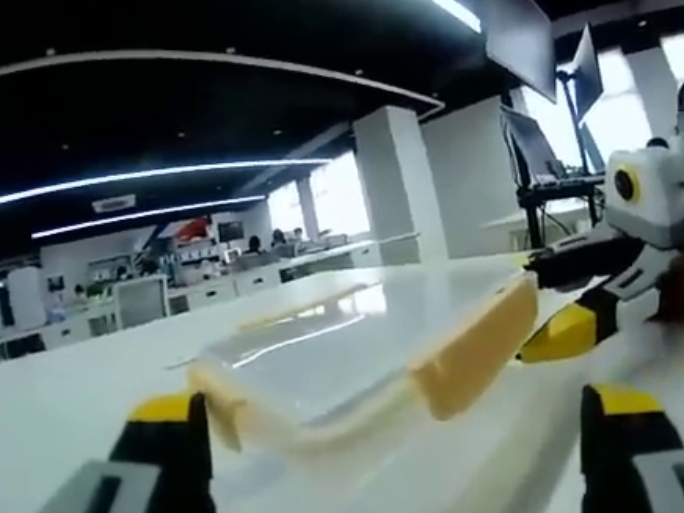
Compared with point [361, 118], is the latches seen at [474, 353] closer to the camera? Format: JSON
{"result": true}

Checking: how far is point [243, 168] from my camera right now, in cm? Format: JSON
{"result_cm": 568.1}

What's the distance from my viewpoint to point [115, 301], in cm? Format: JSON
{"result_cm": 168.2}

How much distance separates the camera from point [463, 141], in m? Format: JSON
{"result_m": 4.732}

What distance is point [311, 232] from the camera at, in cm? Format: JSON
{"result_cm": 625.0}

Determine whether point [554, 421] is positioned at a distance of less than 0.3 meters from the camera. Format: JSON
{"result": true}

